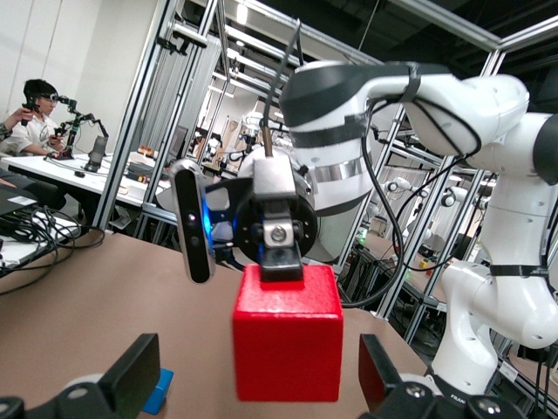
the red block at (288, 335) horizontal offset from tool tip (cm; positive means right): 1.4
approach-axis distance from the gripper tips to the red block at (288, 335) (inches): 1.7
